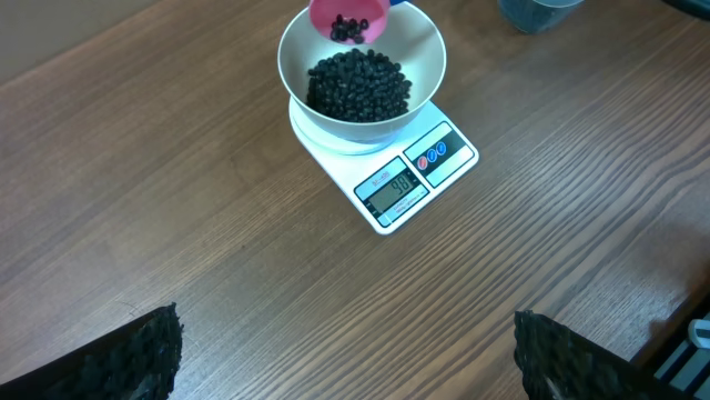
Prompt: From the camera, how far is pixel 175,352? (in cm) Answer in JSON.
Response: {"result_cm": 9.5}

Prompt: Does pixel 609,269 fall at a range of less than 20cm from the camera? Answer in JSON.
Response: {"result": false}

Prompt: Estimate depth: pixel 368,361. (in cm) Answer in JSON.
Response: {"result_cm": 35.7}

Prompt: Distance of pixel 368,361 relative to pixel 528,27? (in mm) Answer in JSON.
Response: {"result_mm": 468}

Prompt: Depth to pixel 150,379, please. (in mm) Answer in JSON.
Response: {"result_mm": 84}

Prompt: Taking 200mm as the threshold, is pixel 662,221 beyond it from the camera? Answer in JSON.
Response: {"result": true}

